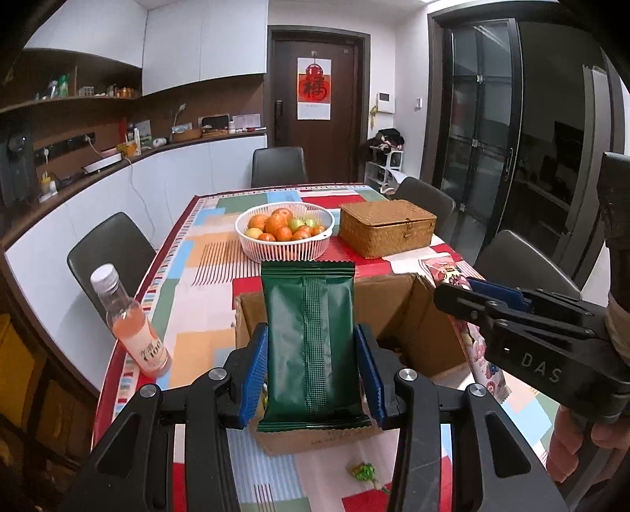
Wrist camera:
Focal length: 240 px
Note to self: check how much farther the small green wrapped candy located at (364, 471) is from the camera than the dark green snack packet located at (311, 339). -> Estimated 0.09 metres.
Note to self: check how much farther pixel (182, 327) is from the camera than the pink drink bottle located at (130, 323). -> Estimated 0.15 metres.
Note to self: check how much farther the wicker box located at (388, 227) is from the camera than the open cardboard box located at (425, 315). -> Estimated 0.27 metres.
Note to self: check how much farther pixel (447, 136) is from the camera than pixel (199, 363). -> Estimated 1.15 metres.
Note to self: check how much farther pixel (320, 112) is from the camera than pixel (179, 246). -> Estimated 1.39 metres.
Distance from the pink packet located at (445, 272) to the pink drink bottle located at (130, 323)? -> Somewhere around 0.36 metres.
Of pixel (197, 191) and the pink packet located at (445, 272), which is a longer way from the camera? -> That would be pixel (197, 191).
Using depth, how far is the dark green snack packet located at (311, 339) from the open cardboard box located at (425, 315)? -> Around 0.24 metres.
